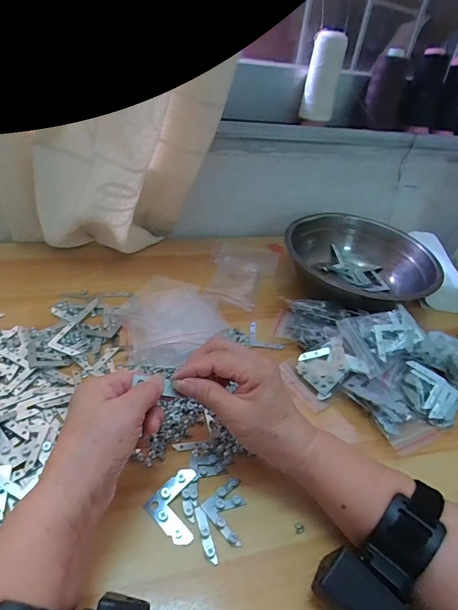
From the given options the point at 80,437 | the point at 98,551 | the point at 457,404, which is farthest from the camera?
the point at 457,404

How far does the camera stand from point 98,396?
27.3 cm

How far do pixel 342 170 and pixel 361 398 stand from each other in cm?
40.1

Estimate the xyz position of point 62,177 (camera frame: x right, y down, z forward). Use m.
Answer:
(-0.210, -0.161, 0.501)

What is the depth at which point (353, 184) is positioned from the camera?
0.672 metres

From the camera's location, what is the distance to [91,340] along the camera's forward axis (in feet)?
1.458

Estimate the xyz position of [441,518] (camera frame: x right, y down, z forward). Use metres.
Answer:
(0.145, 0.146, 0.271)

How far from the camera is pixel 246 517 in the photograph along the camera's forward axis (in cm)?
32.0

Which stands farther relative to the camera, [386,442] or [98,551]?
[386,442]

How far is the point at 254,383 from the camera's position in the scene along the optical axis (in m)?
0.302

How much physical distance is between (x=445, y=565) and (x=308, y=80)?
2.004 feet

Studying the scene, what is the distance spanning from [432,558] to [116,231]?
0.466m

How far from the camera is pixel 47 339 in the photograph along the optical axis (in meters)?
0.437

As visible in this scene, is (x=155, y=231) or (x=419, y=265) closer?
(x=419, y=265)

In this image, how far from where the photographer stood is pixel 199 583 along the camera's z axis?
283mm

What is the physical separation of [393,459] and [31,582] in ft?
0.986

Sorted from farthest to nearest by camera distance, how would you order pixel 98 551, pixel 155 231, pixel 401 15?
pixel 401 15, pixel 155 231, pixel 98 551

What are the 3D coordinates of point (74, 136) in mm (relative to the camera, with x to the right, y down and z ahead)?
(-187, -203, 479)

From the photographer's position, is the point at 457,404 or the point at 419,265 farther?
the point at 419,265

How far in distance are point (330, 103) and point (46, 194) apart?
42.6 cm

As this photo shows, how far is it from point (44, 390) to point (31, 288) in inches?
6.95

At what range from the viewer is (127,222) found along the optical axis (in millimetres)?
516

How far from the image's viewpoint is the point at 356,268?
0.628 metres
